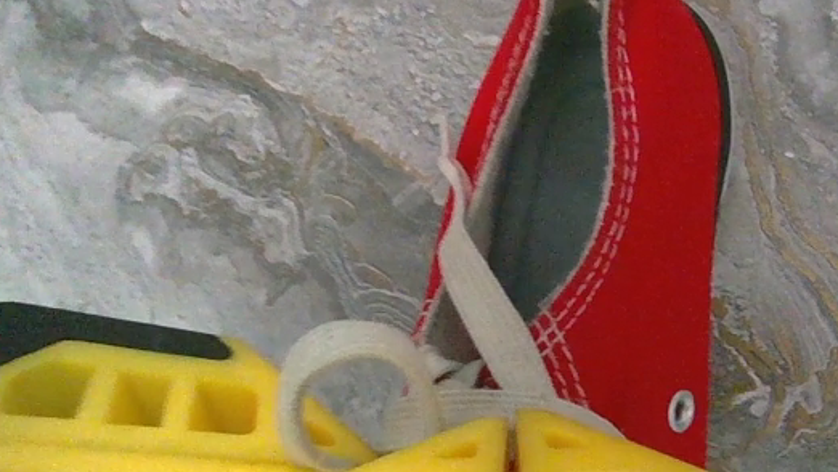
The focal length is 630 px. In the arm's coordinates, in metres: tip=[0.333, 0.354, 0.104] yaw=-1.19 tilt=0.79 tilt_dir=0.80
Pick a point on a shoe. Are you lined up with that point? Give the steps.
Shoe: at (569, 302)
Where the gripper would land if it went straight down: (628, 413)
Error right in the image: about 0.005 m (measured parallel to the ground, though from here the point appears left of the landing spot)
Error up in the image: about 0.023 m
Image right, in the arm's axes = (cos(yaw), sin(yaw)) = (cos(-1.19), sin(-1.19)) = (0.372, -0.928)
Image up, in the arm's axes = (-sin(yaw), cos(yaw)) = (0.928, 0.372)
Move = error right * image right + error up * image up = 0.005 * (0.372, -0.928) + 0.023 * (0.928, 0.372) = (0.023, 0.004) m
Target = tip + move = (0.333, 0.354) + (0.023, 0.004) = (0.356, 0.358) m
Length of the move = sqrt(0.023^2 + 0.004^2) = 0.023 m
Lined up (within 0.02 m)? 0.023 >= 0.02, so no
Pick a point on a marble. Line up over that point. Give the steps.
Marble: at (243, 12)
Where the gripper would land if it went straight down: (628, 413)
Error right in the image: about -0.140 m
Error up in the image: about 0.152 m
Image right, in the arm's axes = (cos(yaw), sin(yaw)) = (cos(-1.19), sin(-1.19)) = (0.372, -0.928)
Image up, in the arm's axes = (-sin(yaw), cos(yaw)) = (0.928, 0.372)
Move = error right * image right + error up * image up = -0.140 * (0.372, -0.928) + 0.152 * (0.928, 0.372) = (0.089, 0.186) m
Target = tip + move = (0.333, 0.354) + (0.089, 0.186) = (0.422, 0.540) m
Length of the move = sqrt(0.089^2 + 0.186^2) = 0.206 m
Lined up before the move (within 0.02 m)? 0.206 >= 0.02, so no
